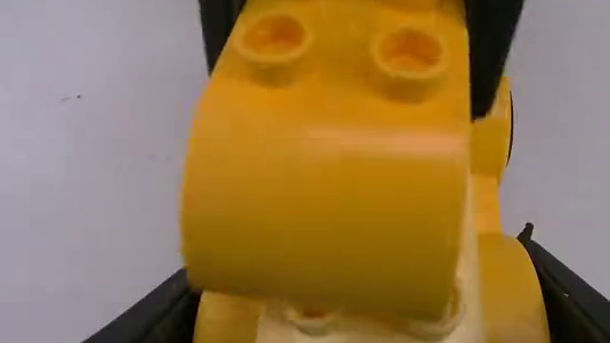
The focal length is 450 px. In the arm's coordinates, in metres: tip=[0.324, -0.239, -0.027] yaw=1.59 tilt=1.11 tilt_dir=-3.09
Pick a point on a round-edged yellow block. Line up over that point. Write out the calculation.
Round-edged yellow block: at (325, 205)
Where the gripper would land: (370, 267)
Gap right in the image ≈ -0.003 m
Gap up in the image ≈ -0.008 m (measured parallel to the ground, though from here the point appears above the landing spot)
Image right, in the arm's axes = (cos(yaw), sin(yaw)) = (cos(1.59), sin(1.59)) = (-0.019, 1.000)
Image up, in the arm's axes = (-sin(yaw), cos(yaw)) = (-1.000, -0.019)
Move = gap right × image right + gap up × image up = -0.003 × (-0.019, 1.000) + (-0.008) × (-1.000, -0.019) = (0.008, -0.003) m
Target = tip + move = (0.324, -0.239) + (0.008, -0.003) = (0.332, -0.242) m
Distance to move = √(0.008² + (-0.003)²) = 0.009 m
Lined up already (within 0.02 m)? 0.009 < 0.02, so yes
